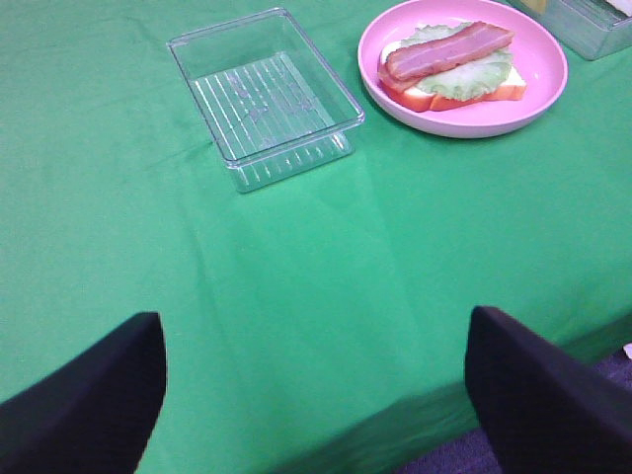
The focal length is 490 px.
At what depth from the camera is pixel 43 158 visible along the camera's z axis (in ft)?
1.563

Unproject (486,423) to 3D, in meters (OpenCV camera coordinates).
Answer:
(0.039, 0.047, 0.111)

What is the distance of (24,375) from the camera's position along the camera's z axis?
0.355 meters

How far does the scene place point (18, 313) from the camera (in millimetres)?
383

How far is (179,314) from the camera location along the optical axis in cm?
38.0

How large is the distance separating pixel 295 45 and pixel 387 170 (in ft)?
0.590

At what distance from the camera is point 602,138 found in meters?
0.477

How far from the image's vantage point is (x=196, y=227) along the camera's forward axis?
1.399ft

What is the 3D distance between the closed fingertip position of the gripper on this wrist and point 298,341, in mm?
253

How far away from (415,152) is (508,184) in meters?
0.089

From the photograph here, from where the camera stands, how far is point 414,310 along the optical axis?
0.378 metres

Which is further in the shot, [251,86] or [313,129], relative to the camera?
[251,86]

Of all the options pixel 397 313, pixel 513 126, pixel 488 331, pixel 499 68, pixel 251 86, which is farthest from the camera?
pixel 251 86

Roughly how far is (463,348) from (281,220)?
18.0cm

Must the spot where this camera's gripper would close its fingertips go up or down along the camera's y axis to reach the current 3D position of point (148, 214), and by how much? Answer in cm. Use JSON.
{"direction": "up", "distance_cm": 3.2}

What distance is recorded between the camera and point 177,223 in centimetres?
42.9

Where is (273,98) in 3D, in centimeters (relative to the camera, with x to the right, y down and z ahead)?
(-4.4, -12.5, 52.0)

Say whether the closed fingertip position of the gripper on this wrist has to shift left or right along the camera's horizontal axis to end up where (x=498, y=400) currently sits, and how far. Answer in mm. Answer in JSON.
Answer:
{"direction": "right", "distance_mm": 39}

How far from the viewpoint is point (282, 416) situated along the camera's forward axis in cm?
33.6

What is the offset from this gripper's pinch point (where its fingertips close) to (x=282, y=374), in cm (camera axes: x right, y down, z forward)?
(-2.2, 8.3, 23.1)

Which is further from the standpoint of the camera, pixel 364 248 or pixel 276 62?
pixel 276 62

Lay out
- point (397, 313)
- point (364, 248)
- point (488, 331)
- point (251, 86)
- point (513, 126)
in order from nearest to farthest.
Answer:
point (488, 331)
point (397, 313)
point (364, 248)
point (513, 126)
point (251, 86)

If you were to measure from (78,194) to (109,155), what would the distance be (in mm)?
50

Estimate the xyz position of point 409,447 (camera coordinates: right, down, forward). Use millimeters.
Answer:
(72, 175, 371)

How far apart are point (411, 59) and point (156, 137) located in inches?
10.58

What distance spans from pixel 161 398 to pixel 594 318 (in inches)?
14.31

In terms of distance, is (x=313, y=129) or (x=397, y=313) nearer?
(x=397, y=313)
